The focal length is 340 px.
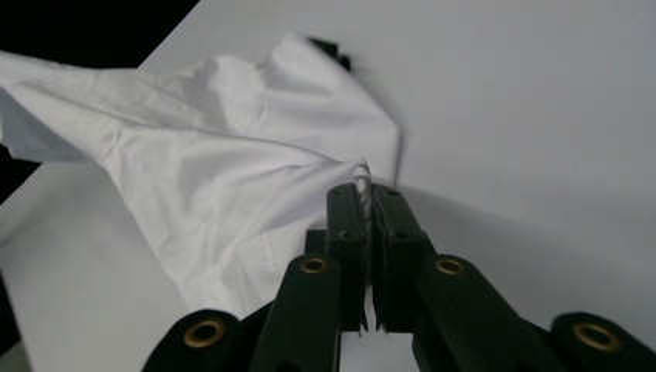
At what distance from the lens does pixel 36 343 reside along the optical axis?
281 millimetres

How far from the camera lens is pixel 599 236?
14.1 cm

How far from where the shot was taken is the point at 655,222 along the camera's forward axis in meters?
0.14

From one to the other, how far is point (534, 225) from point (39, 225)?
1.639ft

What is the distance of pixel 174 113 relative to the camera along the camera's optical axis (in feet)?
0.87

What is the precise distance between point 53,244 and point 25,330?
0.308 ft

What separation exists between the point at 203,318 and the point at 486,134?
18.4cm

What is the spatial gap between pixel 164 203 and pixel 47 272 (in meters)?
0.23

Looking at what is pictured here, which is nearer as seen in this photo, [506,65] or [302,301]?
[302,301]

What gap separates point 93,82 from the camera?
262 mm

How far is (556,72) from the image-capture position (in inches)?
7.70

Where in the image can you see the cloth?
(361, 186)

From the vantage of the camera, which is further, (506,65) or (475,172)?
(506,65)

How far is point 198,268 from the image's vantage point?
211 millimetres

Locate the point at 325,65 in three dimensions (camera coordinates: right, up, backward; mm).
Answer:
(-1, 88, -247)

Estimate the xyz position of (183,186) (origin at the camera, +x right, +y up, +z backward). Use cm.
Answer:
(-9.2, -0.1, -21.5)

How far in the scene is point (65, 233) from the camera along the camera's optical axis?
0.36 m

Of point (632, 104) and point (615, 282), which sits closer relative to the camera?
point (615, 282)
